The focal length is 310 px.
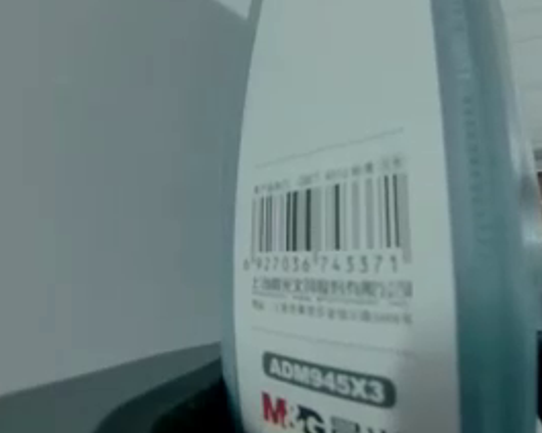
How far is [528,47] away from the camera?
160.6cm

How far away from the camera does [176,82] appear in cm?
60.4

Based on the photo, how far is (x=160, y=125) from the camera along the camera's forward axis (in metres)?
0.59

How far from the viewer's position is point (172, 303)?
61.4 centimetres

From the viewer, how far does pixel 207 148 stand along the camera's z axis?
646mm

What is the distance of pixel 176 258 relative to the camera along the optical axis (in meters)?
0.61

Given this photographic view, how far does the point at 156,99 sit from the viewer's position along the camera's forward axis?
58.4cm
